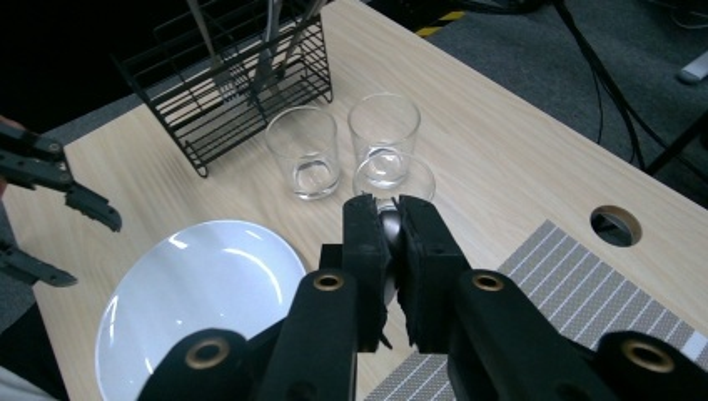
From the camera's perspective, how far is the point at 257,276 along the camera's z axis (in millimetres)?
372

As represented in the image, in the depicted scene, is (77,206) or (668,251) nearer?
(77,206)

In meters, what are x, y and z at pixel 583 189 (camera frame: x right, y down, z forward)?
(0.261, -0.013, 0.407)

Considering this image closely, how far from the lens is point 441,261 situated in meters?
0.079

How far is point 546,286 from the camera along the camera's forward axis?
1.156 feet

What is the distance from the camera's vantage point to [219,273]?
14.86 inches

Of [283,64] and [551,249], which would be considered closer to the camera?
[551,249]

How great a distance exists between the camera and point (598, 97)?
1.317m

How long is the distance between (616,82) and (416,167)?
1.423 meters

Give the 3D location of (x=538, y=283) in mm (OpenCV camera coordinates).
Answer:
(183, 81, 355)

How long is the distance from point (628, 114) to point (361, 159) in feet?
4.324

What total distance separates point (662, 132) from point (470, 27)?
2.728ft

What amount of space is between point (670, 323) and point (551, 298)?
101 millimetres

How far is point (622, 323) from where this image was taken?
0.331m

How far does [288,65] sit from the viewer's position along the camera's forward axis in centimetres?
49.9

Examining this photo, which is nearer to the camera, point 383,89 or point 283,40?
point 283,40

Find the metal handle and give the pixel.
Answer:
[388, 226]

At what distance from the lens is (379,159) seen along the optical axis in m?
0.351
